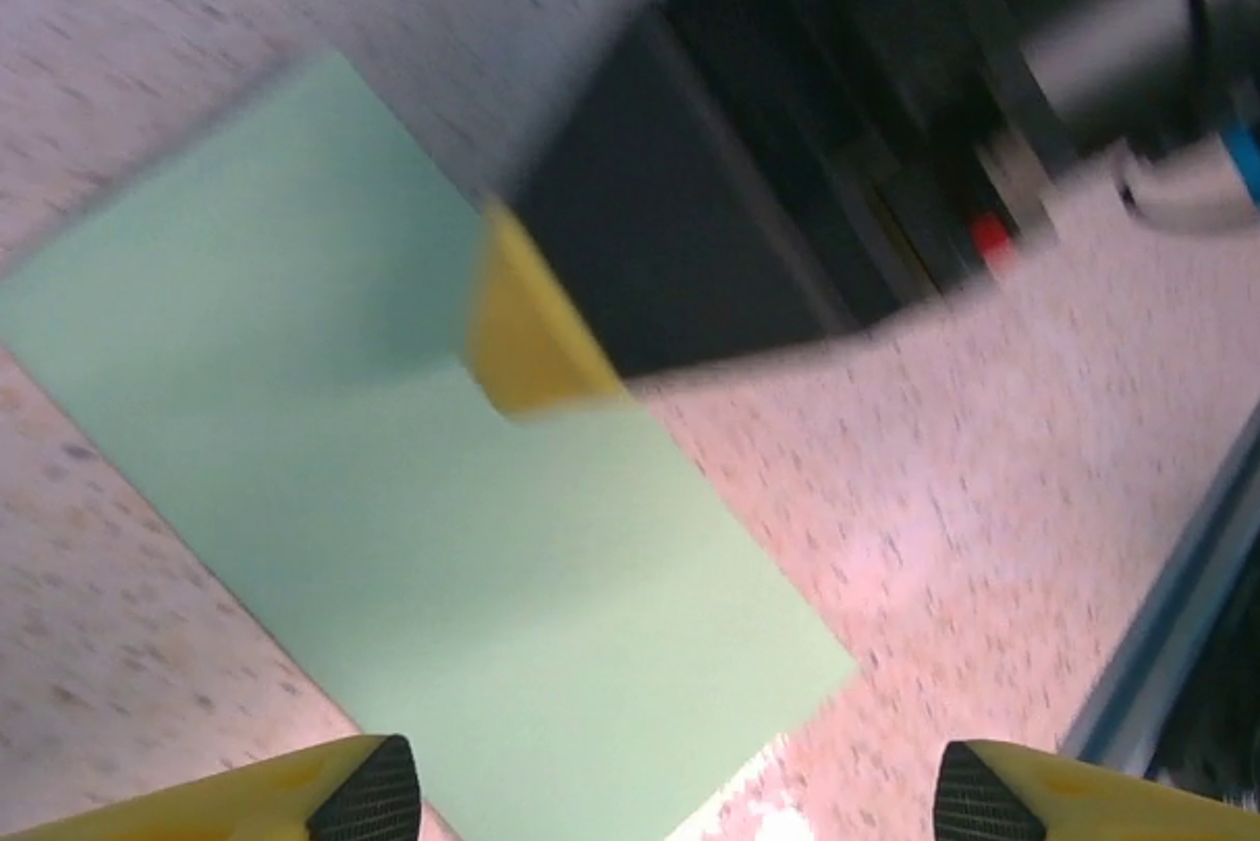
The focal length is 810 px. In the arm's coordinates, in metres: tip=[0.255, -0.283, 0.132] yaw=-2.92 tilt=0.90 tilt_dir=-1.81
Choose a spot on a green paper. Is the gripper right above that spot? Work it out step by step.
Green paper: pixel (536, 599)
Spot straight below the gripper: (430, 756)
Error right in the image ≈ 0.025 m
Error up in the image ≈ 0.041 m
Image right, in the arm's axes = (cos(yaw), sin(yaw)) = (cos(-2.92), sin(-2.92)) = (-0.976, -0.220)
Image up, in the arm's axes = (-sin(yaw), cos(yaw)) = (0.220, -0.976)
Move = error right × image right + error up × image up = 0.025 × (-0.976, -0.220) + 0.041 × (0.220, -0.976) = (-0.015, -0.046) m
Goal = tip + move = (0.255, -0.283) + (-0.015, -0.046) = (0.240, -0.329) m
Length of the move = √((-0.015)² + (-0.046)²) = 0.048 m
Lined up (within 0.02 m)? 0.048 ≥ 0.02, so no
